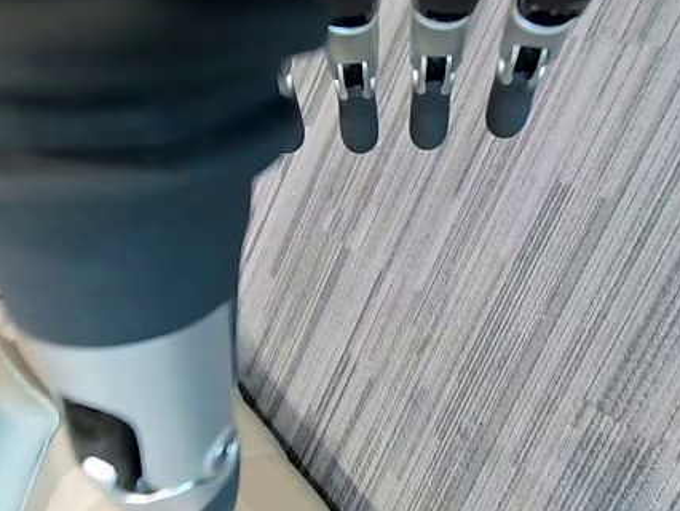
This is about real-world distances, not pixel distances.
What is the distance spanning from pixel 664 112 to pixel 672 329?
25.4 centimetres

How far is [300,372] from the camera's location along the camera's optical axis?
925 millimetres

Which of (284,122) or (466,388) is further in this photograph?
(466,388)

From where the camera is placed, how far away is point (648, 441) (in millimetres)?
552

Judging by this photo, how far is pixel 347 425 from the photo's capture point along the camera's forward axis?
32.67 inches

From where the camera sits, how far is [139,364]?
0.063m

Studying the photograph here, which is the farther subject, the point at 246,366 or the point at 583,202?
the point at 246,366

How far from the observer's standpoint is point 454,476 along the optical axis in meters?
0.687

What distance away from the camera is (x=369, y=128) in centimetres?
16.5

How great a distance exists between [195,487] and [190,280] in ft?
0.131

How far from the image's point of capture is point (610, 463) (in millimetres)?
572

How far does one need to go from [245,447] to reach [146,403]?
83.4 centimetres

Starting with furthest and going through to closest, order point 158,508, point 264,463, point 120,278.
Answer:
point 264,463 → point 158,508 → point 120,278

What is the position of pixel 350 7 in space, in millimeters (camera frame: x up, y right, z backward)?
(52, 2, -105)

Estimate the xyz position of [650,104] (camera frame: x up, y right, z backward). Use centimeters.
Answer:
(18.2, 37.3, -61.0)

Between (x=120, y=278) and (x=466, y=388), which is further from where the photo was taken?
(x=466, y=388)

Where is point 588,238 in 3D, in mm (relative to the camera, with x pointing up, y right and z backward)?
(21, 308, -630)

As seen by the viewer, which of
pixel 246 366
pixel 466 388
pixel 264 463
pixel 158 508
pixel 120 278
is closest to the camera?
pixel 120 278

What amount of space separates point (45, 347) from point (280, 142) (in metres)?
0.039

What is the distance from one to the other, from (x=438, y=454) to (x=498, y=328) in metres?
0.196

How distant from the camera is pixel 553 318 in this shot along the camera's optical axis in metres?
0.641

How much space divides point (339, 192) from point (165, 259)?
90.5 centimetres

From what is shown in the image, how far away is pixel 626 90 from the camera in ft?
2.074
